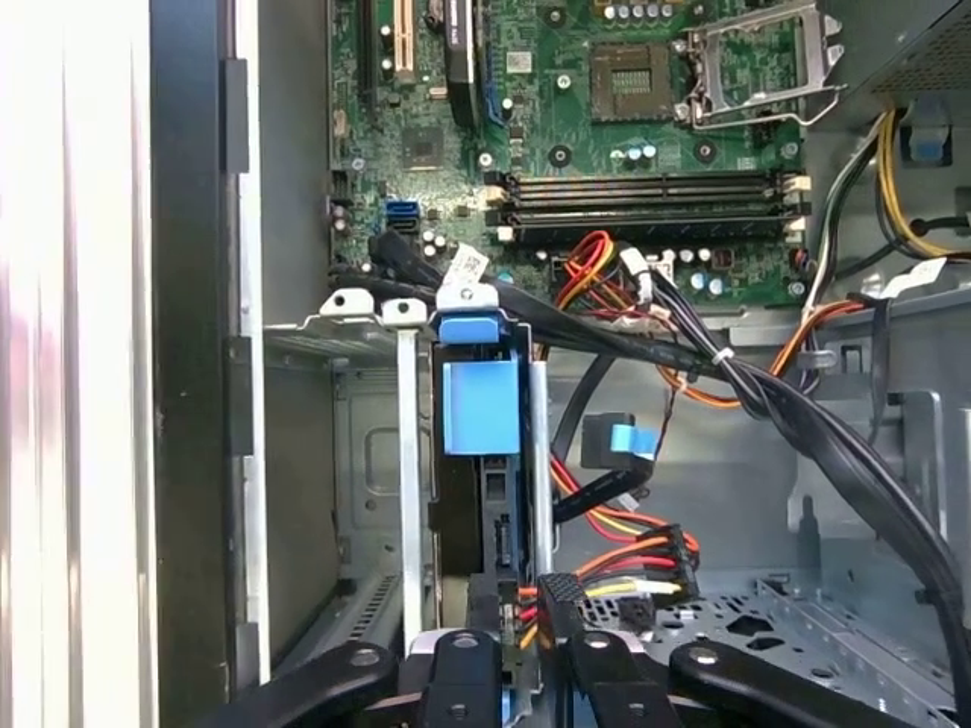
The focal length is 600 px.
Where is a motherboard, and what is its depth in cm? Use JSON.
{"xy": [507, 128], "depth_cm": 31.4}
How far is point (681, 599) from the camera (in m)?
0.187
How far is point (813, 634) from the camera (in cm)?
24.8
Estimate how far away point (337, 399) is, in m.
0.324
